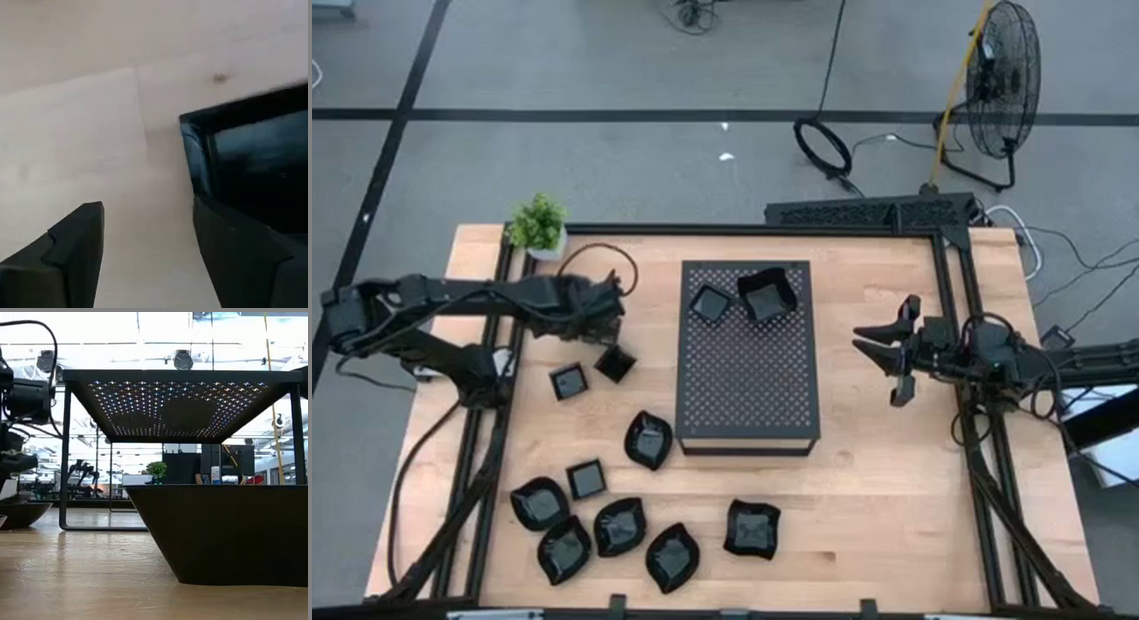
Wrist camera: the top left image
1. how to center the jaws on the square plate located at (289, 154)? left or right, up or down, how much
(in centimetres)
right by 6.0 centimeters, then up by 1.8 centimeters
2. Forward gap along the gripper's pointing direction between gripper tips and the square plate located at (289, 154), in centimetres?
approx. 1.1 centimeters
